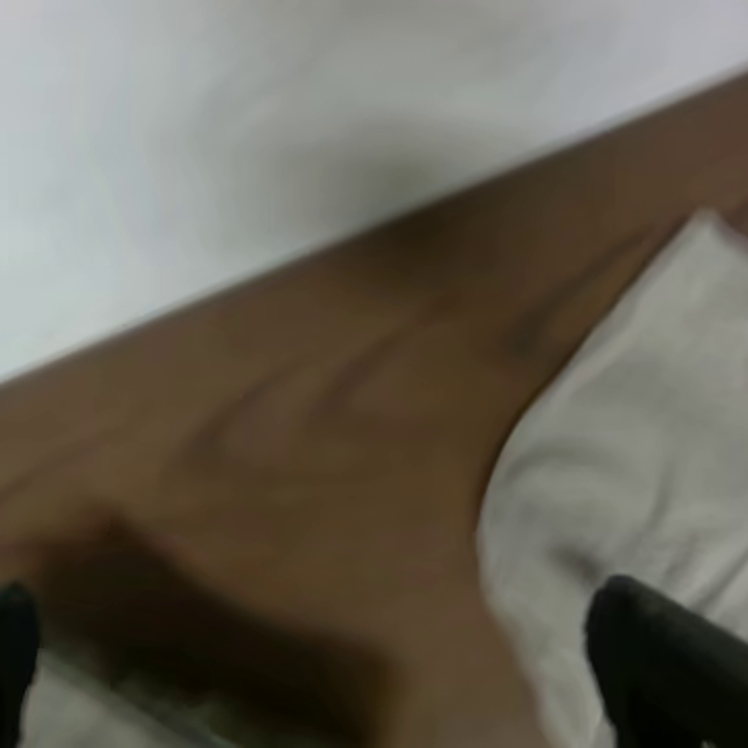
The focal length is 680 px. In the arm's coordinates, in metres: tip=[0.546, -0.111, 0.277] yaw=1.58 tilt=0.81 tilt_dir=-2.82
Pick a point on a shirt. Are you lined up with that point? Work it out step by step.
Shirt: pixel (746, 478)
Going straight down, the gripper lands at: (479, 593)
Gap right in the image ≈ 0.129 m
Gap up in the image ≈ 0.053 m
Image right, in the arm's axes = (cos(yaw), sin(yaw)) = (cos(1.58), sin(1.58)) = (-0.009, 1.000)
Image up, in the arm's axes = (-sin(yaw), cos(yaw)) = (-1.000, -0.009)
Move = gap right × image right + gap up × image up = 0.129 × (-0.009, 1.000) + 0.053 × (-1.000, -0.009) = (-0.054, 0.129) m
New position = tip + move = (0.546, -0.111) + (-0.054, 0.129) = (0.492, 0.018) m
Length of the move = √((-0.054)² + 0.129²) = 0.140 m
Lined up (within 0.02 m)? 0.140 ≥ 0.02, so no
